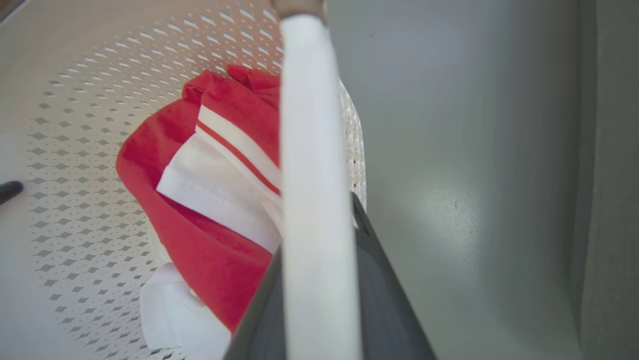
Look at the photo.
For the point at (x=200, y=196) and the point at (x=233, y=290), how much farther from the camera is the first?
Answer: 0.022 m
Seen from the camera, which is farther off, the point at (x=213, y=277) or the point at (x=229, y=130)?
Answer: the point at (x=229, y=130)
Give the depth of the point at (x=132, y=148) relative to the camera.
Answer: 0.170 m
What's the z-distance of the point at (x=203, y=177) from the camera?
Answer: 0.153 m
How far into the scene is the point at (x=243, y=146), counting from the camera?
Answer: 0.153 m
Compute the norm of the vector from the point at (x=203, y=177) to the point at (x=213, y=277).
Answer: 0.061 m
